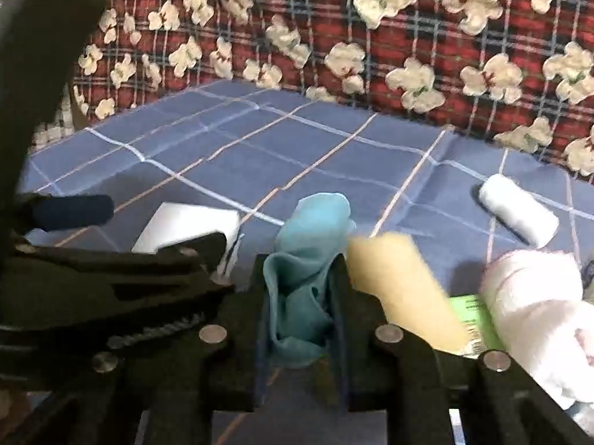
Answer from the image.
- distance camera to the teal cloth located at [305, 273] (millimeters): 107
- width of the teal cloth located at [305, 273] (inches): 0.8
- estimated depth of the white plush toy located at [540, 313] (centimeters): 11.4
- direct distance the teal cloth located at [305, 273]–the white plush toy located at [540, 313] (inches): 4.0
